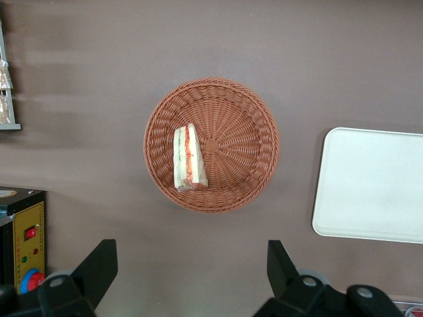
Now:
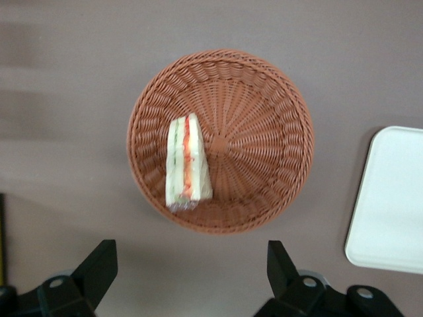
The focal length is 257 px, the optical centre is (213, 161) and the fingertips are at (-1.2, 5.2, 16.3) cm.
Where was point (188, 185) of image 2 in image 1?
[190, 173]
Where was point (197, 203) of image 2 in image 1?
[197, 185]
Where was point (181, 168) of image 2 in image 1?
[184, 161]
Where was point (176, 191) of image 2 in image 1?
[182, 177]
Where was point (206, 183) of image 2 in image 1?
[203, 173]
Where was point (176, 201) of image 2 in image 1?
[181, 184]
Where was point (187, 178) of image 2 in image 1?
[189, 168]
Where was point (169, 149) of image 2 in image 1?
[175, 149]
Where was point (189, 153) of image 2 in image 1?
[189, 151]
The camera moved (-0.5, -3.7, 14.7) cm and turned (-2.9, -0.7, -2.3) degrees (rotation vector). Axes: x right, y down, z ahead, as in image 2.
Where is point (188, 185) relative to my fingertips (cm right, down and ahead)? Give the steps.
Match in image 1: (190, 173)
Lens distortion: small
Corrected for the turn = (190, 173) rotated by (2.9, 0.7, 2.3) degrees = (193, 159)
Disparity in y = 159 − 185 = -26 px
Pixels from centre = 159 − 161 = -2 px
Depth = (focal length × move down − pixels from centre × move ahead) / disparity = (257 × (-3.7) − (-2) × 14.7) / (-26) = (-950.9 − (-29.4)) / (-26) = -921.5 / (-26) = 35.4 cm
Right of the camera = (x − centre x) × depth / focal length = (188 − 213) × 35.4 / 257 = -3.4 cm
Down from the camera = (y − centre y) × depth / focal length = (185 − 161) × 35.4 / 257 = 3.3 cm
From the fingertips = (right, down, depth) − fingertips = (-3.4, 3.3, 35.4) − (-1.2, 5.2, 16.3) = (-2.2, -1.9, 19.1) cm
Between the fingers? no
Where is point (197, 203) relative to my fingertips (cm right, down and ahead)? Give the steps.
Match in image 1: (197, 185)
Lens distortion: small
Corrected for the turn = (197, 185) rotated by (2.9, 0.7, 2.3) degrees = (200, 171)
Disparity in y = 171 − 203 = -32 px
Pixels from centre = 171 − 161 = 10 px
Depth = (focal length × move down − pixels from centre × move ahead) / disparity = (257 × (-3.7) − 10 × 14.7) / (-32) = (-950.9 − 147) / (-32) = -1097.9 / (-32) = 34.3 cm
Right of the camera = (x − centre x) × depth / focal length = (197 − 213) × 34.3 / 257 = -2.1 cm
Down from the camera = (y − centre y) × depth / focal length = (203 − 161) × 34.3 / 257 = 5.6 cm
From the fingertips = (right, down, depth) − fingertips = (-2.1, 5.6, 34.3) − (-1.2, 5.2, 16.3) = (-0.9, 0.4, 18.0) cm
Between the fingers? no
